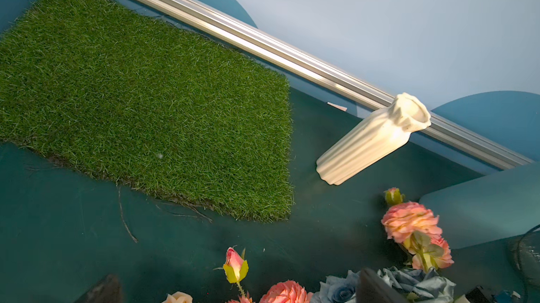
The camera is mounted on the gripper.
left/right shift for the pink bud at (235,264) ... left by 0.2 cm
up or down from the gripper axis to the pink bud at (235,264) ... down
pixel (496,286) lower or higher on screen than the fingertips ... lower
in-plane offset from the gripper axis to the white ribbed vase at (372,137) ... right by 17.9 cm, down by 5.2 cm
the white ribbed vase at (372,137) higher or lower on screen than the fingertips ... higher
